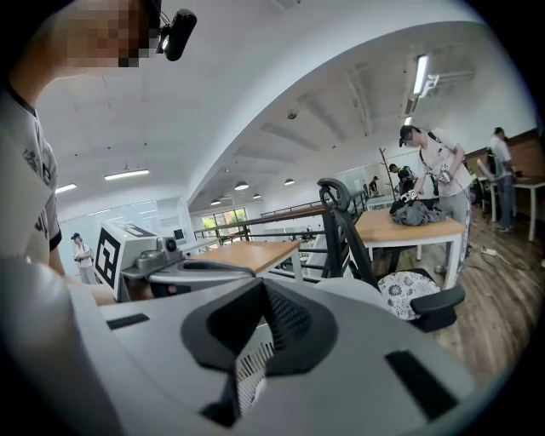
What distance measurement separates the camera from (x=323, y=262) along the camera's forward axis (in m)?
4.06

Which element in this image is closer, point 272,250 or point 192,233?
point 272,250

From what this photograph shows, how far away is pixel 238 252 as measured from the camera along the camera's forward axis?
1142 mm

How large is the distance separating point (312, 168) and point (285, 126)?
2.93 m

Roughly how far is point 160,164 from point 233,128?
12.368 ft

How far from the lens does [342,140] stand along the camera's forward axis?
4.68 metres

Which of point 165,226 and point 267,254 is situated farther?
point 165,226

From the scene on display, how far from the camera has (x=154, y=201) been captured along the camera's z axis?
3.42 m

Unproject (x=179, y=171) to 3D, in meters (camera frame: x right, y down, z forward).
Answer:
(-3.080, -1.630, 3.936)

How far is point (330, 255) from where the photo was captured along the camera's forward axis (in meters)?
1.03

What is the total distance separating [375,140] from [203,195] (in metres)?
7.99

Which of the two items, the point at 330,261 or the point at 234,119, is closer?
the point at 330,261

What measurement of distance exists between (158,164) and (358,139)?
781.6 centimetres

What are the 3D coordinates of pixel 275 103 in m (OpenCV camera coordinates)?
(0.097, -1.153, 1.049)

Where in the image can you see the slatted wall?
(249,369)

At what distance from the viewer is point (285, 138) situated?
4130 millimetres

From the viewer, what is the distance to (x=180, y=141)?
2.95 m

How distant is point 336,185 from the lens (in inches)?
17.65
